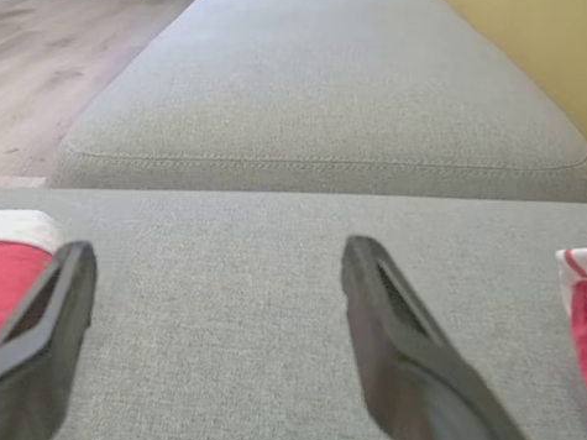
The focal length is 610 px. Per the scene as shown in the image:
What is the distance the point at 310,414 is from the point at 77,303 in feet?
0.527

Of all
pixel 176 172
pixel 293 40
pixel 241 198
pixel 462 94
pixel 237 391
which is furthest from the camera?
pixel 293 40

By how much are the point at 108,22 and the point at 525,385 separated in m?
2.840

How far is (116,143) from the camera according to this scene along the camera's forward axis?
23.62 inches

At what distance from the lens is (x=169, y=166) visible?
1.921 feet

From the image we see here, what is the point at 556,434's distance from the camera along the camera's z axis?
0.239m

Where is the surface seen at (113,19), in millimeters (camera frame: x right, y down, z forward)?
(-855, -957, 2798)

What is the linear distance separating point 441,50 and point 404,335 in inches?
31.76

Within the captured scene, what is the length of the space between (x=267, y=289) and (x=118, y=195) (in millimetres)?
172

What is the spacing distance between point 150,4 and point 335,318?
3.177 m

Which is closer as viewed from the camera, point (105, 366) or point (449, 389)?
point (449, 389)

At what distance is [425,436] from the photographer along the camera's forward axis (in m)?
0.079

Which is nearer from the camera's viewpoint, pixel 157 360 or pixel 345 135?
pixel 157 360

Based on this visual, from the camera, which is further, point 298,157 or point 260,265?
point 298,157

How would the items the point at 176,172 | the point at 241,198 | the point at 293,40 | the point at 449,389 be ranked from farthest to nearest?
1. the point at 293,40
2. the point at 176,172
3. the point at 241,198
4. the point at 449,389

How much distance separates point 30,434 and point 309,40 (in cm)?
82.2

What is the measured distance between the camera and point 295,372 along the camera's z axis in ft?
0.843

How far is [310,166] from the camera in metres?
0.584

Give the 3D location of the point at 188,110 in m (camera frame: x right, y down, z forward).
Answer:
(-0.111, -0.116, 0.634)

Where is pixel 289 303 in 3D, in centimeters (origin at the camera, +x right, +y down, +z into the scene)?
(-0.2, 4.1, 30.0)

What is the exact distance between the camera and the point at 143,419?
22.9 cm

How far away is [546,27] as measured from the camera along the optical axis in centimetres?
84.3

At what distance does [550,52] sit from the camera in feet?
2.711
